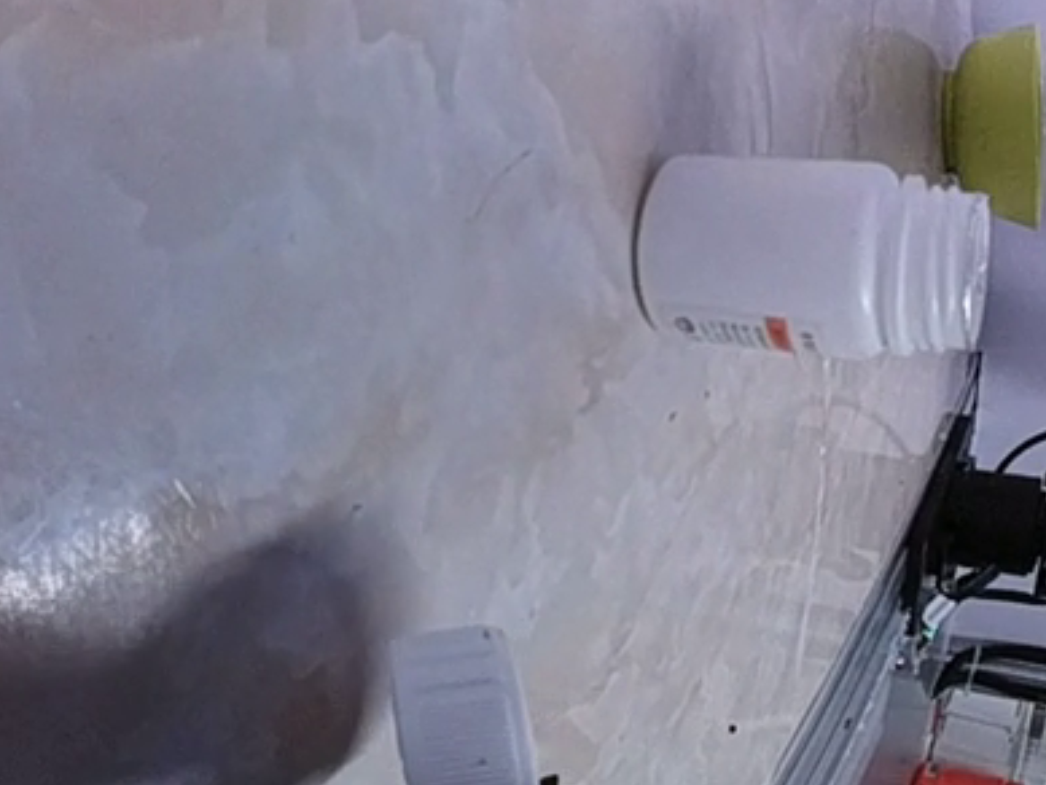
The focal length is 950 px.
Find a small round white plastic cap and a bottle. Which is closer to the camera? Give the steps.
Small round white plastic cap: pixel (463, 724), depth ≈ 8.5 cm
Bottle: pixel (832, 259), depth ≈ 13.6 cm
Depths: 8.5 < 13.6
Answer: small round white plastic cap
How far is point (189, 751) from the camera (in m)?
0.089
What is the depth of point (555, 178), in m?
0.134
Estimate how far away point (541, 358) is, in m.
0.136
